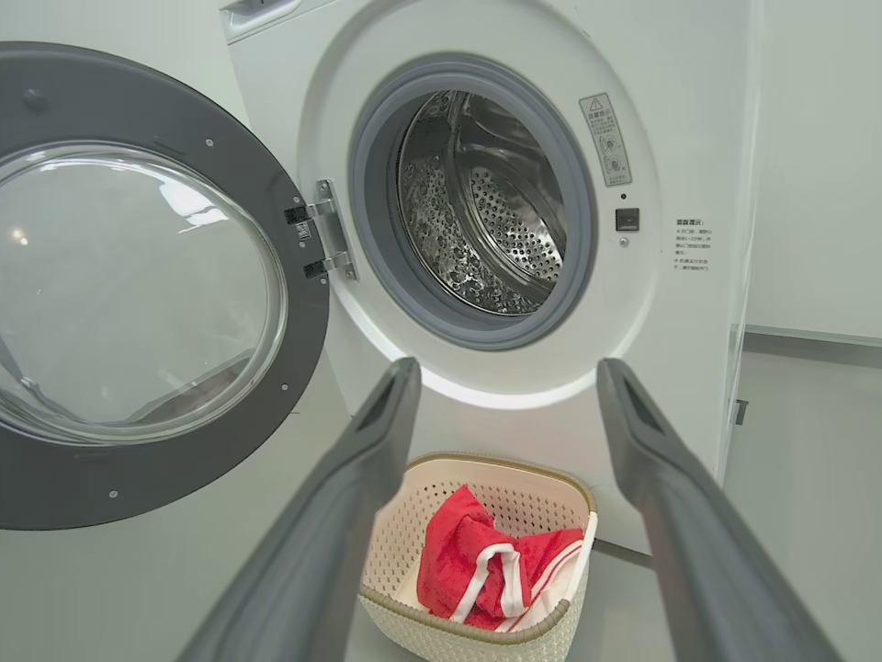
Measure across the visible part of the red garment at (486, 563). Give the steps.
Physical size ≈ 15.5 cm
Edge pixels: (425, 540), (543, 585)
Size in the image = √((543 - 425)² + (585 - 540)²) = 126 px
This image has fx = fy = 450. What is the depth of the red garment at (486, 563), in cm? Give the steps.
Distance = focal length × physical size / size in the image = 450 × 15.5 / 126 = 55.4 cm
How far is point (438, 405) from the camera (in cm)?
67.2
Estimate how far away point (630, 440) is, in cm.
9.1
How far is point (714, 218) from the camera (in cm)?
37.7
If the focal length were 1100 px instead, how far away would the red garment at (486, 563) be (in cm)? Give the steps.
Distance = focal length × physical size / size in the image = 1100 × 15.5 / 126 = 135.3 cm
